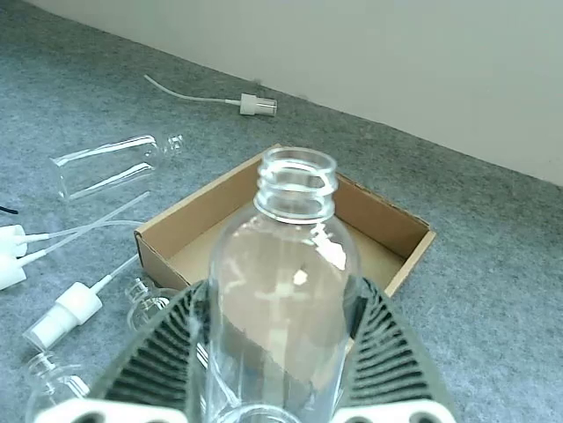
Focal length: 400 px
1. Suppose a robot drags the bottle at (84, 172) a little to the left. Relative to the image, is that away from the centre or toward the centre?
away from the centre
2. If the camera rolled a half turn around its lens axis, which side of the image would the bottle at (84, 172) be on, left or right?
right
